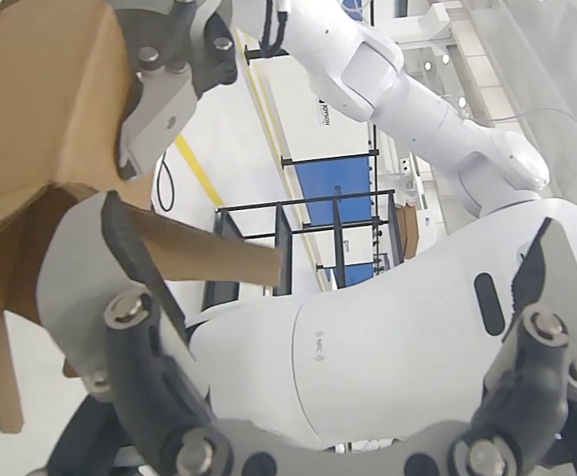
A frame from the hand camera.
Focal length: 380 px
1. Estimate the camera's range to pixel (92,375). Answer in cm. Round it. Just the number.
8
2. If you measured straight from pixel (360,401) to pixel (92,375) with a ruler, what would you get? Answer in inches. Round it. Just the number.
17
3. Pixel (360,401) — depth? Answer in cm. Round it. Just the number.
47
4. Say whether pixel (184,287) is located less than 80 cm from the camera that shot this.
no
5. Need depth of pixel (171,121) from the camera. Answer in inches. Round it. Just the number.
7
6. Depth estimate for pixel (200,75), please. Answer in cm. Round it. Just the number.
18
